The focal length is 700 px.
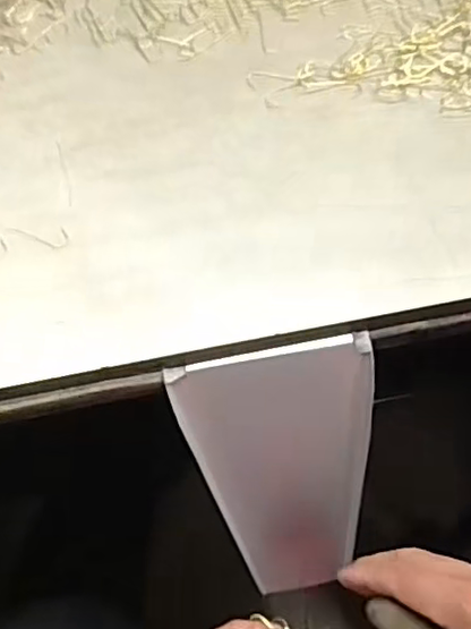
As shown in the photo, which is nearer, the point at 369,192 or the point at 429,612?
the point at 429,612

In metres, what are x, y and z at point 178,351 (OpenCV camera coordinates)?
(-0.032, 0.021, 0.397)

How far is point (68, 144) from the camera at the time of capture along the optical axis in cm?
45.9

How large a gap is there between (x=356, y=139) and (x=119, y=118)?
15.6cm

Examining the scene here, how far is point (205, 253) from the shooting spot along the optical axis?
42.1 centimetres

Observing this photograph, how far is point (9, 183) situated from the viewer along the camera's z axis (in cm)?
44.9

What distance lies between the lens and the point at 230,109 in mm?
465

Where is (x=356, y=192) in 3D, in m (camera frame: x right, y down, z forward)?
(0.074, -0.075, 0.429)

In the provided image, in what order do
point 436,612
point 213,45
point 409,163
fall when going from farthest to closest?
point 213,45, point 409,163, point 436,612

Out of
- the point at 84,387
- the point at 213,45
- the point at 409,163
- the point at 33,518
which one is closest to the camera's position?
the point at 84,387

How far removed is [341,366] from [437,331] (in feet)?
0.198

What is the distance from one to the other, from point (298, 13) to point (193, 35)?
7.6cm

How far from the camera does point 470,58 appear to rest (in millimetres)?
473

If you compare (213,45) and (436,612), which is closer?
(436,612)

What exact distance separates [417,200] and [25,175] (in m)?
0.245

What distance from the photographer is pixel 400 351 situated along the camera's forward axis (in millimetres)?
1134

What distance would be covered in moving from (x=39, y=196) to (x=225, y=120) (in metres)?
0.129

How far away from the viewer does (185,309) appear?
0.406 meters

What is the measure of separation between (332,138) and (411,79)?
0.073m

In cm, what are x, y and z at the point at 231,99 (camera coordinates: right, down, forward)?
(-0.2, -14.2, 46.9)

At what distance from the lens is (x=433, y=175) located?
43.2cm

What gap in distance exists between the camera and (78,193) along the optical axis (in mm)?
441
